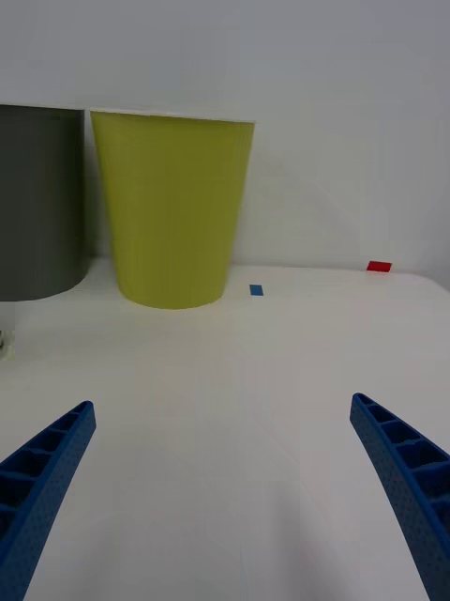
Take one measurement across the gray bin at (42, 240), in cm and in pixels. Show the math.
Real span ≈ 22.6 cm
Edges: (43, 108), (43, 297)
Span in the image = 297 − 108 = 189 px
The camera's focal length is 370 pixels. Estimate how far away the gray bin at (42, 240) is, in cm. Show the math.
Depth = focal length × real span / span in the image = 370 × 22.6 / 189 = 44.2 cm
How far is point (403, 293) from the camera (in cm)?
59.3
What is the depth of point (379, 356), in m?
0.423
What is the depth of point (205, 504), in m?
0.245
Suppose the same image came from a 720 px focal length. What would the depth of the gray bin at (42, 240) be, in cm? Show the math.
Depth = focal length × real span / span in the image = 720 × 22.6 / 189 = 86.1 cm
